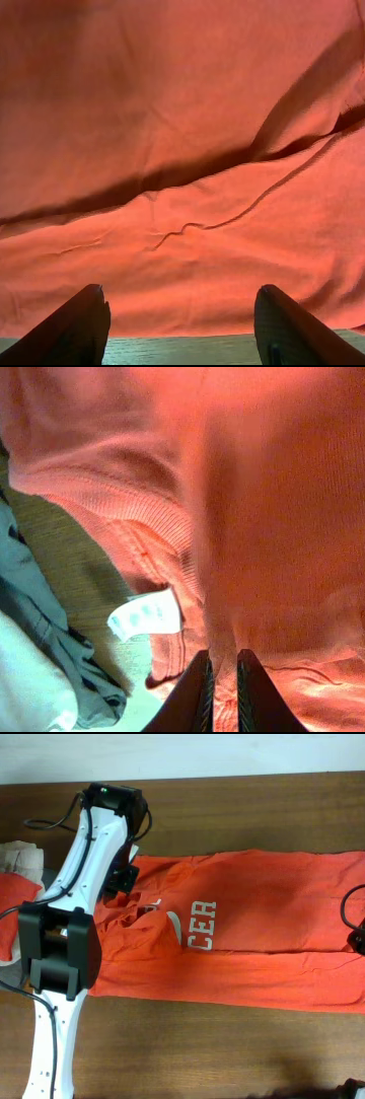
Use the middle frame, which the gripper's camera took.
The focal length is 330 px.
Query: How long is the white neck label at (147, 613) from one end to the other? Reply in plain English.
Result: Approximately 3.9 cm.
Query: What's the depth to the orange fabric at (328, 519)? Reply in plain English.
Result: Roughly 12.0 cm.
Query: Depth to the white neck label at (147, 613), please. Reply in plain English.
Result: Approximately 17.5 cm.
